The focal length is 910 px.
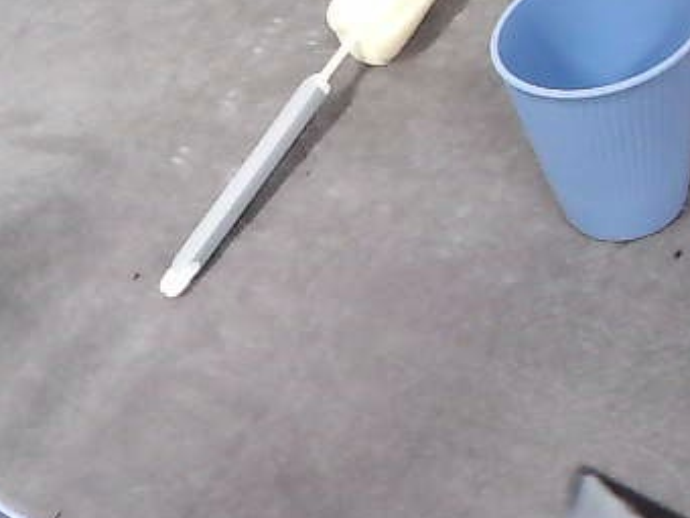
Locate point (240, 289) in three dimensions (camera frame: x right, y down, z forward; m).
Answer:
(-0.058, 0.017, 0.510)

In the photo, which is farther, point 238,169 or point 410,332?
point 238,169

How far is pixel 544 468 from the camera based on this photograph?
0.39 meters

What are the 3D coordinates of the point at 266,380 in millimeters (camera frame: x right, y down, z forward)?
(-40, 62, 464)

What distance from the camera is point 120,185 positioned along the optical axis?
60.4cm

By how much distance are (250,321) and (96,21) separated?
372mm

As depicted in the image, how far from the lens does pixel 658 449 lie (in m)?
0.38

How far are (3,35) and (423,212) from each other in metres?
0.48

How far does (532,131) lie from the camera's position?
40.5cm

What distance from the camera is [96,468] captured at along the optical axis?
463 millimetres

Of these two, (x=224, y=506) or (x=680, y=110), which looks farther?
(x=224, y=506)

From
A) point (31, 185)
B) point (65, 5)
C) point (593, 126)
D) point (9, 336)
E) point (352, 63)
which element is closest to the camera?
point (593, 126)

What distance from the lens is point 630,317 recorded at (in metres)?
0.42

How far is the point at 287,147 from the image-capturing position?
1.836ft

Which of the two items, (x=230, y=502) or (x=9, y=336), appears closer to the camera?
(x=230, y=502)

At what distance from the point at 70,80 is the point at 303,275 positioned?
31.6 centimetres

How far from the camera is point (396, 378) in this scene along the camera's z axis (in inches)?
17.31

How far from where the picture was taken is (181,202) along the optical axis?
1.879 ft

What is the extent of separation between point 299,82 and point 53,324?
22.2 cm

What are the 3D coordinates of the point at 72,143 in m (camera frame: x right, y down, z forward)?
(-0.197, -0.084, 0.653)

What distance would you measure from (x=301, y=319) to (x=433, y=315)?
71 millimetres

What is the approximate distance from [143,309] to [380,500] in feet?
0.65

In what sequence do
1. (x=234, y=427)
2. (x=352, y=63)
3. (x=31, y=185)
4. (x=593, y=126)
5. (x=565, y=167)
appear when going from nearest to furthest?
(x=593, y=126), (x=565, y=167), (x=234, y=427), (x=352, y=63), (x=31, y=185)
